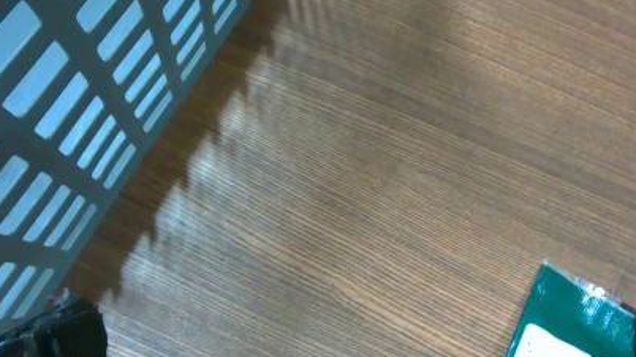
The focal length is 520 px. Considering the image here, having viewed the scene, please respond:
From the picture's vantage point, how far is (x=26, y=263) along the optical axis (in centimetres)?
23.9

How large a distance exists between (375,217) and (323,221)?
3.4 cm

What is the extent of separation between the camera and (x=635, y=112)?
0.357 m

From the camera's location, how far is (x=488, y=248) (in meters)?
0.329

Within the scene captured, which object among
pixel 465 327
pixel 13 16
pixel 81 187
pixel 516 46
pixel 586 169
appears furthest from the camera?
pixel 516 46

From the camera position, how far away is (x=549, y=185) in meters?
0.341

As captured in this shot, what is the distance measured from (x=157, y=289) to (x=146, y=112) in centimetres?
10.8

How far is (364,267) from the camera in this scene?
0.325 metres

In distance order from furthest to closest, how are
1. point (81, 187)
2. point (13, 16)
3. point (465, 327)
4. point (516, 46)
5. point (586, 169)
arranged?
point (516, 46) > point (586, 169) > point (465, 327) > point (81, 187) > point (13, 16)

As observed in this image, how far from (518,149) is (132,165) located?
24.9 cm

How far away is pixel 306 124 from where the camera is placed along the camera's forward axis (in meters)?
0.352

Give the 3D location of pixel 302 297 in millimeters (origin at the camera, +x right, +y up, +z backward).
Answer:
(-8, -72, -320)

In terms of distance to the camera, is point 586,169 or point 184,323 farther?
point 586,169

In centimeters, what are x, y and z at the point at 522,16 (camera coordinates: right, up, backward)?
(16.0, 12.7, -38.0)

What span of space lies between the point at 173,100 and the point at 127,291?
0.116m

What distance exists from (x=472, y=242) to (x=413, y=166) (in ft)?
0.207

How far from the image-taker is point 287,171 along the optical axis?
342mm

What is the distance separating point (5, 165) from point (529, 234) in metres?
0.289

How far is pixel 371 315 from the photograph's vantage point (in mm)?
317

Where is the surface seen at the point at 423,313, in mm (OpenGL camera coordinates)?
(65, -83, -318)

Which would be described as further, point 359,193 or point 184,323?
point 359,193

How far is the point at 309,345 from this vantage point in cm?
31.2

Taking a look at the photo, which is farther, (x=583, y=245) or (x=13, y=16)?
(x=583, y=245)
